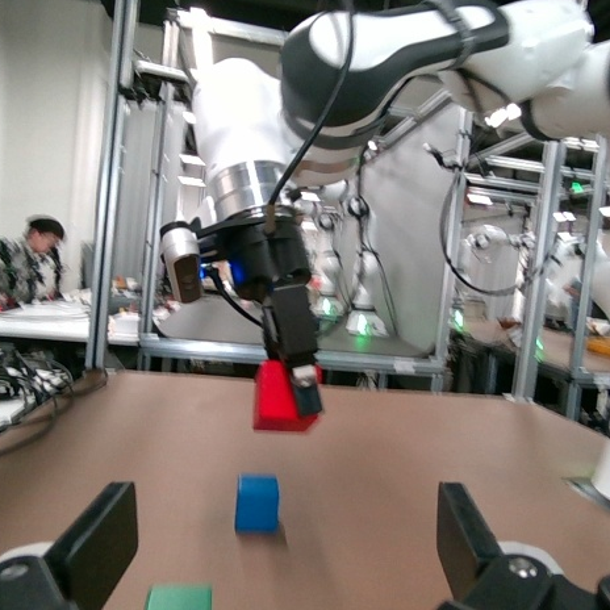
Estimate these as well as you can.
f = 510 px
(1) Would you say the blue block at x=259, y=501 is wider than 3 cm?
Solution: Yes.
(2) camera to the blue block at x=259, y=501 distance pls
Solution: Close to 23.8 in.
